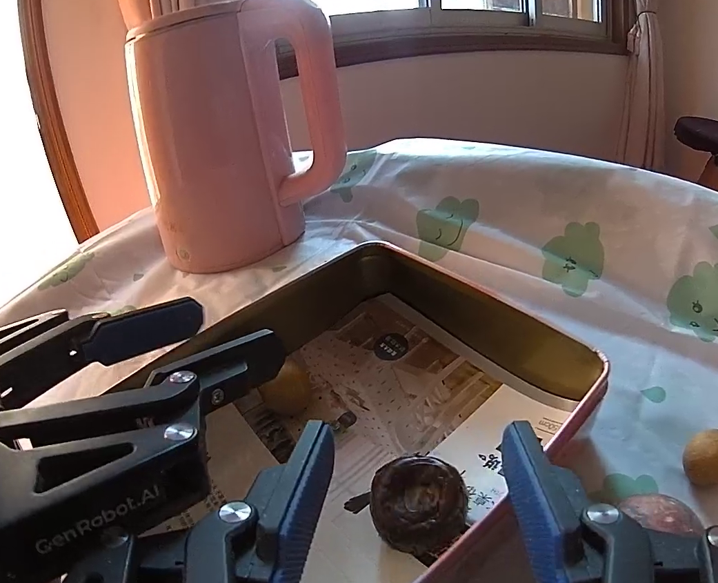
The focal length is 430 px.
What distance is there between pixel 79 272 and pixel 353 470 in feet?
1.113

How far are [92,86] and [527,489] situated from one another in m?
1.069

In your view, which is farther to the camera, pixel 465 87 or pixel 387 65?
pixel 465 87

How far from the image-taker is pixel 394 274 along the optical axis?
241 mm

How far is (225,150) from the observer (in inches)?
11.85

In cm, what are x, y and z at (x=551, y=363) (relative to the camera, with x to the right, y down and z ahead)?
(8.5, 3.1, 17.1)

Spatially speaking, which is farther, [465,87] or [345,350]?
[465,87]

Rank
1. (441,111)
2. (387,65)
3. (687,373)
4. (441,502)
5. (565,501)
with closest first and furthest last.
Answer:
(565,501) → (441,502) → (687,373) → (387,65) → (441,111)

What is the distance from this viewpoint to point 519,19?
1.321 m

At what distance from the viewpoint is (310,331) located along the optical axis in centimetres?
23.9

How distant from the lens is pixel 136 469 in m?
0.074

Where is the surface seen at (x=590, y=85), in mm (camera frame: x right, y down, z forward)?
(993, -953, 1528)

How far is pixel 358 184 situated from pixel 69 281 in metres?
0.293

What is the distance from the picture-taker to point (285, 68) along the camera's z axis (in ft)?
3.203

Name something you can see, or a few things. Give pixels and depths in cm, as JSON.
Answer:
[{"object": "small yellow-brown fruit", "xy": [288, 392], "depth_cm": 19.9}, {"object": "dark wrinkled passion fruit", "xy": [419, 502], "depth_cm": 13.4}, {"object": "purple fruit", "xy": [659, 519], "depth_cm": 8.9}, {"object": "metal tin", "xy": [480, 323], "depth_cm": 20.1}, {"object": "brown longan", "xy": [712, 457], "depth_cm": 11.9}, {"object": "tall pink kettle", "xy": [235, 130], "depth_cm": 29.6}]

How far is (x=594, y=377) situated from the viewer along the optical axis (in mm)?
150

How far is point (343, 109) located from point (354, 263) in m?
1.010

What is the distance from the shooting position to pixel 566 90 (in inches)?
58.20
